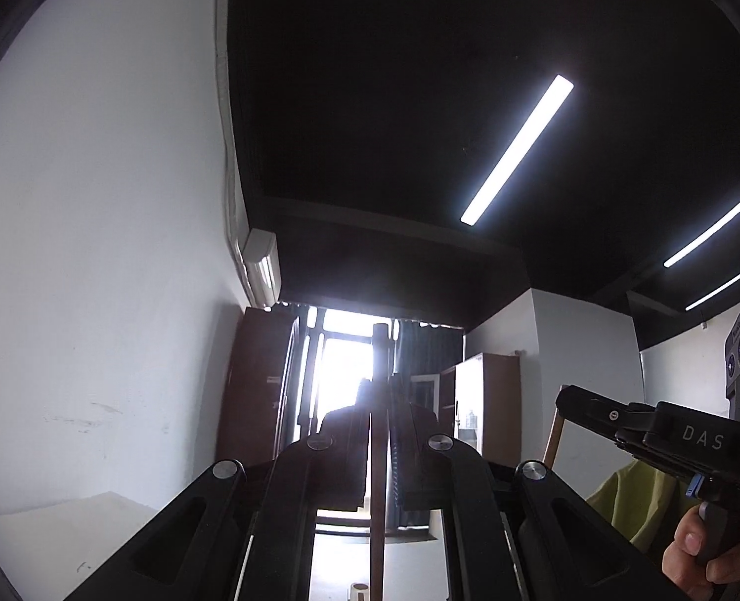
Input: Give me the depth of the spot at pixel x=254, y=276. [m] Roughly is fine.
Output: ~2.3m
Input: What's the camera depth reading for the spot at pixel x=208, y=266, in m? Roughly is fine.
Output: ~1.5m
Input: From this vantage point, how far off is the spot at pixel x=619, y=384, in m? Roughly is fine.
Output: ~2.2m
